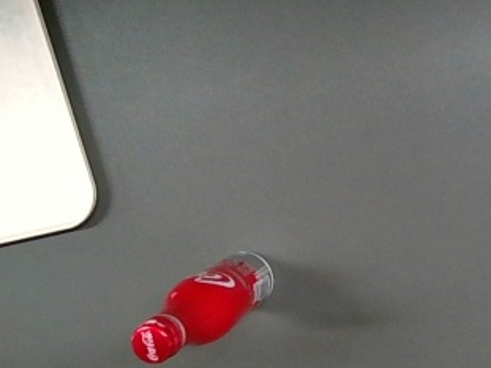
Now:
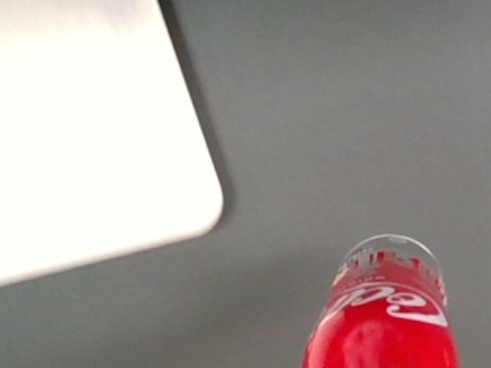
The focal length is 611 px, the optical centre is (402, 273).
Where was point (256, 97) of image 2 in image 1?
[129, 101]
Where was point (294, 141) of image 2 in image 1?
[163, 144]
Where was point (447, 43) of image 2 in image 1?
[305, 54]
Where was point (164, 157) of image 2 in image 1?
[46, 155]
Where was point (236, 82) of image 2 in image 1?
[110, 88]
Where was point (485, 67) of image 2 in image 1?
[341, 78]
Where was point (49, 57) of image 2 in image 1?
out of view
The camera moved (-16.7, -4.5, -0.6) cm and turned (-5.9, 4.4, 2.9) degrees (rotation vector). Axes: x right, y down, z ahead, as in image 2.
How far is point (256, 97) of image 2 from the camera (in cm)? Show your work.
In image 1: (129, 101)
Lens distortion: small
Without the rotation = (129, 101) rotated by (5.9, -4.4, -2.9) degrees = (49, 39)
Disparity in x = 49 − 256 = -207 px
Pixels from centre = 49 − 402 = -353 px
Depth = (focal length × move right − pixels from centre × move ahead) ÷ disparity = (611 × (-16.7) − (-353) × (-0.6)) ÷ (-207) = (-10203.7 − 211.8) ÷ (-207) = -10415.5 ÷ (-207) = 50.3 cm
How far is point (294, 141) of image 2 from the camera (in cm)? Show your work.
In image 1: (163, 144)
Lens distortion: small
Without the rotation = (163, 144) rotated by (5.9, -4.4, -2.9) degrees = (91, 85)
Disparity in x = 91 − 294 = -203 px
Pixels from centre = 91 − 402 = -311 px
Depth = (focal length × move right − pixels from centre × move ahead) ÷ disparity = (611 × (-16.7) − (-311) × (-0.6)) ÷ (-203) = (-10203.7 − 186.6) ÷ (-203) = -10390.3 ÷ (-203) = 51.2 cm
